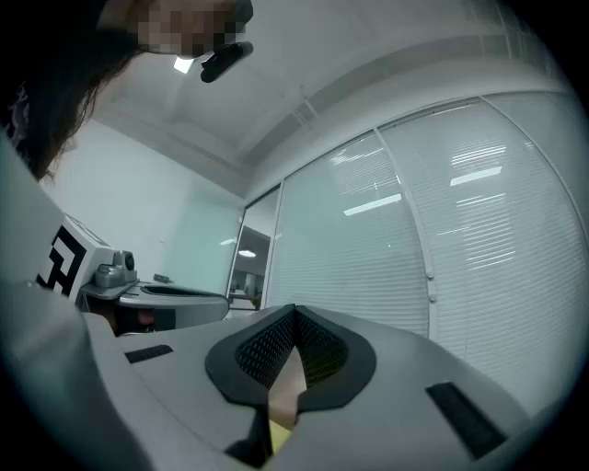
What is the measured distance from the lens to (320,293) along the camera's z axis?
0.772 m

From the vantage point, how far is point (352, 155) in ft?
3.148

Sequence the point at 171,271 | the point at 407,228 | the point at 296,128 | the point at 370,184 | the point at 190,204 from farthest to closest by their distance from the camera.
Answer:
the point at 296,128
the point at 190,204
the point at 171,271
the point at 370,184
the point at 407,228

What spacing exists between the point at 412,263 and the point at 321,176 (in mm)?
921

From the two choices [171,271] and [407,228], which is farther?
[171,271]

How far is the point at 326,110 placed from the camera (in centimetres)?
149.0

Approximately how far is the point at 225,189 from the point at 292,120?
1.420 m

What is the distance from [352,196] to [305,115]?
1572 millimetres

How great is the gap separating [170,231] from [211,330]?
186.4 centimetres

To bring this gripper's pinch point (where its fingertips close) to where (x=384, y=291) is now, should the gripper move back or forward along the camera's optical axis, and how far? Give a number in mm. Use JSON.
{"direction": "forward", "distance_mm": 453}

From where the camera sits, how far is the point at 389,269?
0.575 meters

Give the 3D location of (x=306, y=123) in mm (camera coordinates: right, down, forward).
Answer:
(153, -1513, 1584)

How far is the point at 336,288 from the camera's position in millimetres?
722

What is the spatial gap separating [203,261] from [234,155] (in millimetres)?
1889

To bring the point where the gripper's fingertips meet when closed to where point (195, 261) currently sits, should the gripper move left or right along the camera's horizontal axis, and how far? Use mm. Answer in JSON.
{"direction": "left", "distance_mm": 1187}

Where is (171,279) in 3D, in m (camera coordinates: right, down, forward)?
(-1.377, 0.490, 1.204)

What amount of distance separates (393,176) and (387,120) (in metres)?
0.598

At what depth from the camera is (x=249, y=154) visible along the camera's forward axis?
2184 mm

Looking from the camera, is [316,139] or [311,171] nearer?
[311,171]

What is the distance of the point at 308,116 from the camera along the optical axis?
5.127ft

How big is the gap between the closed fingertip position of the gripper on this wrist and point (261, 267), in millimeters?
1535

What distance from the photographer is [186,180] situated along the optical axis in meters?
1.499

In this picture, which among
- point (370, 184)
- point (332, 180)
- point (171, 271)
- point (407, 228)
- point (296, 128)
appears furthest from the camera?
point (296, 128)

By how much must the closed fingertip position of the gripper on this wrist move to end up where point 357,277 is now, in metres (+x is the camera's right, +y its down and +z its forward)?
(0.328, 0.166, 0.563)

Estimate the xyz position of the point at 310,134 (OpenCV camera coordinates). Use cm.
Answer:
(18.5, -123.9, 148.9)

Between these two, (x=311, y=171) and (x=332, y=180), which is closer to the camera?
(x=332, y=180)

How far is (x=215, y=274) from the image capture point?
5.164ft
